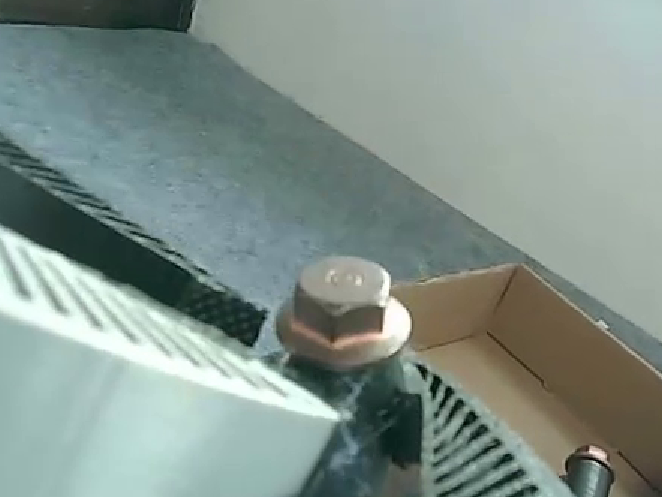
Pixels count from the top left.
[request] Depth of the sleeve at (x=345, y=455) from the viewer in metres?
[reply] Around 0.115 m
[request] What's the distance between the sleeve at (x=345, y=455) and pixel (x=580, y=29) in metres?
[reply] Around 0.430 m
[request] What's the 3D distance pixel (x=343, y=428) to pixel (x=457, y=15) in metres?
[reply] Around 0.475 m
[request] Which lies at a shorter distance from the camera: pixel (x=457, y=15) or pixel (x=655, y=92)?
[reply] Pixel (x=655, y=92)
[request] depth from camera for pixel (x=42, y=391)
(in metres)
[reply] Around 0.063 m
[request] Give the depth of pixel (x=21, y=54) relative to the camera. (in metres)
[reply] Around 0.580 m
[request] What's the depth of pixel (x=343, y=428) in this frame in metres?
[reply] Around 0.113 m
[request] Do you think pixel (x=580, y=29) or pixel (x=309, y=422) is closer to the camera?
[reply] Pixel (x=309, y=422)
